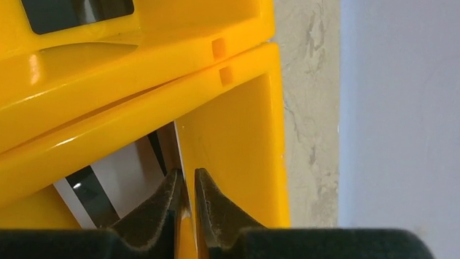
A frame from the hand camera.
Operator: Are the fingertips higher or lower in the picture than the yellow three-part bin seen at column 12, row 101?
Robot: lower
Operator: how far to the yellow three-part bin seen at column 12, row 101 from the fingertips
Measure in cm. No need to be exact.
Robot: 9 centimeters
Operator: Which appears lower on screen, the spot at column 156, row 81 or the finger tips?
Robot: the finger tips
